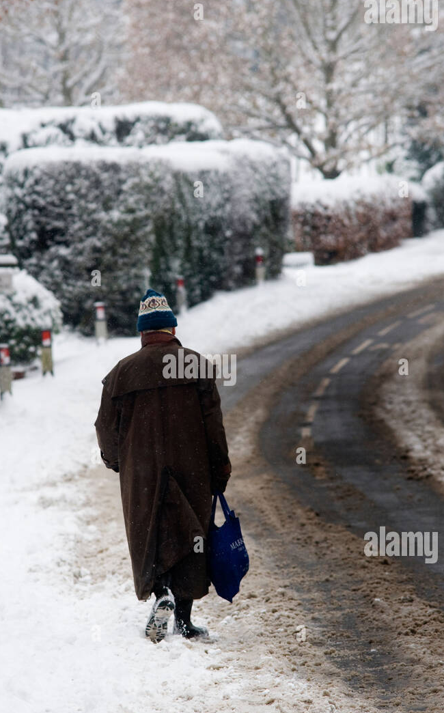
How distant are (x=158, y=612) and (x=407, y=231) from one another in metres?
26.9

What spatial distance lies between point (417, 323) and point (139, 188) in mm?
5885

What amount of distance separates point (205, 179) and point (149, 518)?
15352mm

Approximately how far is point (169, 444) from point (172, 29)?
29.1 m

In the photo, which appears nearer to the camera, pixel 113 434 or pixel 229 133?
pixel 113 434

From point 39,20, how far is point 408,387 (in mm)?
31595

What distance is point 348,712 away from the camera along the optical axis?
4.85 m

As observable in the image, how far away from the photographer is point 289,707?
16.1ft

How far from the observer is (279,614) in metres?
6.24

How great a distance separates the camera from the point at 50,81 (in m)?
41.9

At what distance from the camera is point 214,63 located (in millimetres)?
31300

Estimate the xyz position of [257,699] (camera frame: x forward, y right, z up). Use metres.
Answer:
(5.03, 0.19, -1.85)

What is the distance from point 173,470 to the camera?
5622 millimetres

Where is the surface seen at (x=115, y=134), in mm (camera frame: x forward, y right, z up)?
(22900, -2555, 5319)

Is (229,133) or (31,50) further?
(31,50)

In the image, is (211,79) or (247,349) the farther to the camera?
(211,79)

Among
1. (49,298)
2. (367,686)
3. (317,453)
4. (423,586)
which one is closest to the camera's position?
(367,686)

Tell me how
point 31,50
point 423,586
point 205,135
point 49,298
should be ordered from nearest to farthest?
point 423,586, point 49,298, point 205,135, point 31,50

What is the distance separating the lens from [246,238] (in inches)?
890

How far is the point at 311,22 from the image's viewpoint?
30.9 meters

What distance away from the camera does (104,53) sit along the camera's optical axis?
42.3 metres

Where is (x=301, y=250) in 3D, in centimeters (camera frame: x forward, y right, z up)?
(2702, 225, 299)

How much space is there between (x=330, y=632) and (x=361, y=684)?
0.76 metres
